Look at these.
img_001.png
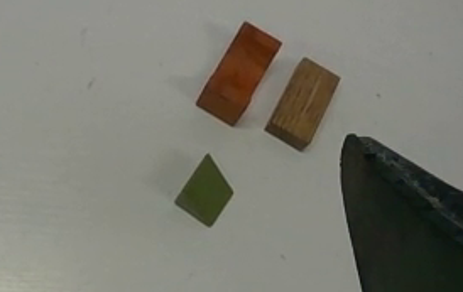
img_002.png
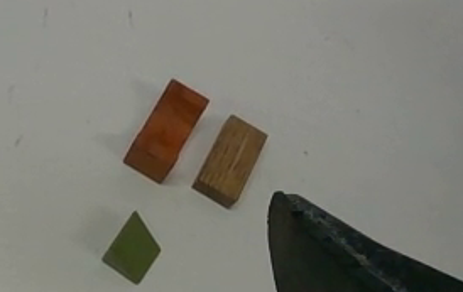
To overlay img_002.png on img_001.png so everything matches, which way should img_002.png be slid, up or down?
up
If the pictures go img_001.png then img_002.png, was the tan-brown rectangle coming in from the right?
yes
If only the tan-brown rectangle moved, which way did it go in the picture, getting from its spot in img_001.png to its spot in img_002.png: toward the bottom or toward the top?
toward the bottom
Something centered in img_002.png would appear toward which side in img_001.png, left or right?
right
